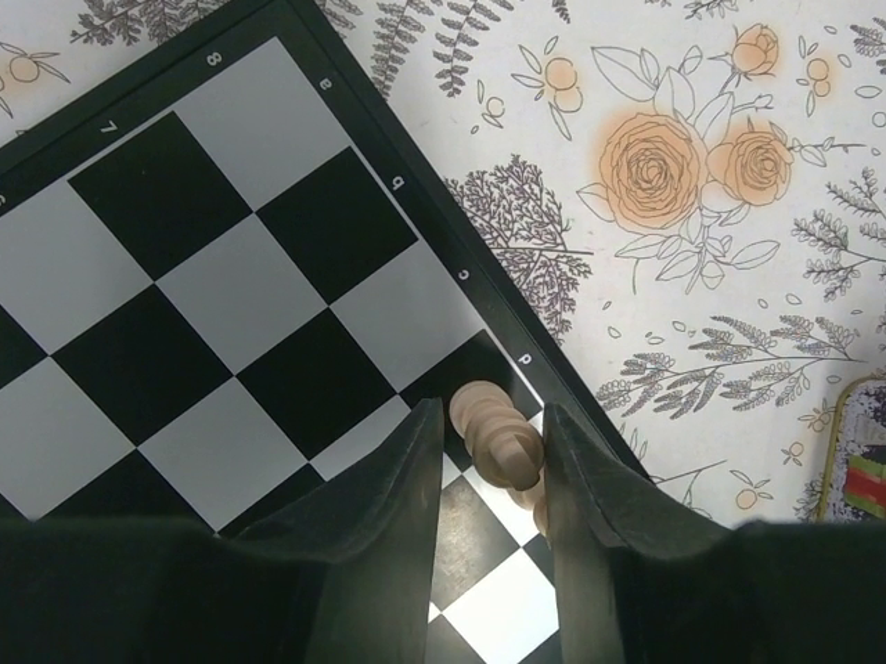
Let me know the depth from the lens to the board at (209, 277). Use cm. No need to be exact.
I'd say 16 centimeters.
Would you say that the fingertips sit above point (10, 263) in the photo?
No.
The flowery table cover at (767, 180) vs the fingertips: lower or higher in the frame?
In the frame, the flowery table cover at (767, 180) appears higher than the fingertips.
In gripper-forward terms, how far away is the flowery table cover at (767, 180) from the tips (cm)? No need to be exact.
About 10 centimeters along the axis.
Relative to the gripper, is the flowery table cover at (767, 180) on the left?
No
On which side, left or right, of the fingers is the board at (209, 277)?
Left!
